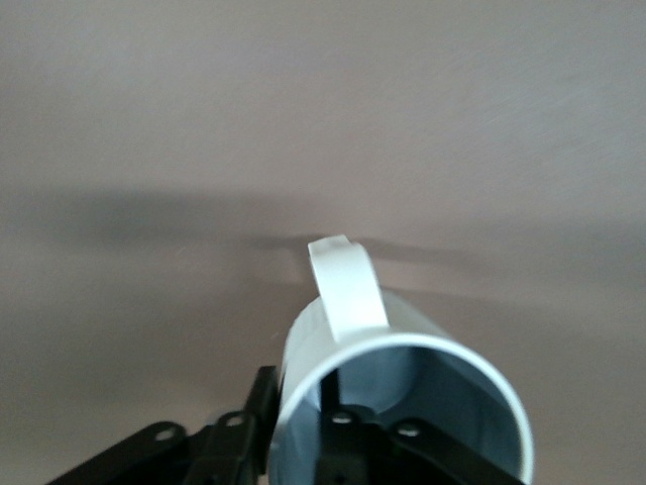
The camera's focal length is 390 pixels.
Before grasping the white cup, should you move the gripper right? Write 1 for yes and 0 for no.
1

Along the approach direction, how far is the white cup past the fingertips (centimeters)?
3.7 centimeters

